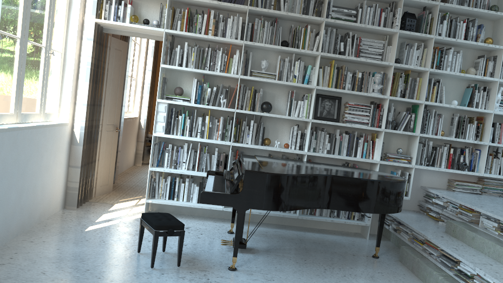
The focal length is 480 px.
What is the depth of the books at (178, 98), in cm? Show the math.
Edge pixels: (165, 97), (190, 99)
Physical size ≈ 27.9 cm
Apparent size = √((190 − 165)² + (99 − 97)²) = 25 px
Distance from the camera = focal length × physical size / apparent size = 480 × 27.9 / 25 = 535.7 cm
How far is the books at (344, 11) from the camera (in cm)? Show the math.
Edge pixels: (331, 9), (356, 13)
Physical size ≈ 28.4 cm
Apparent size = √((356 − 331)² + (13 − 9)²) = 25 px
Distance from the camera = focal length × physical size / apparent size = 480 × 28.4 / 25 = 545.3 cm
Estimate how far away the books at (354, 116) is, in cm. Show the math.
Edge pixels: (343, 114), (369, 116)
Physical size ≈ 29.9 cm
Apparent size = √((369 − 343)² + (116 − 114)²) = 26 px
Distance from the camera = focal length × physical size / apparent size = 480 × 29.9 / 26 = 552.0 cm
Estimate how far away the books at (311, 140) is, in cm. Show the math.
Edge pixels: (312, 128), (309, 152)
Physical size ≈ 27.6 cm
Apparent size = √((312 − 309)² + (152 − 128)²) = 24 px
Distance from the camera = focal length × physical size / apparent size = 480 × 27.6 / 24 = 552.0 cm
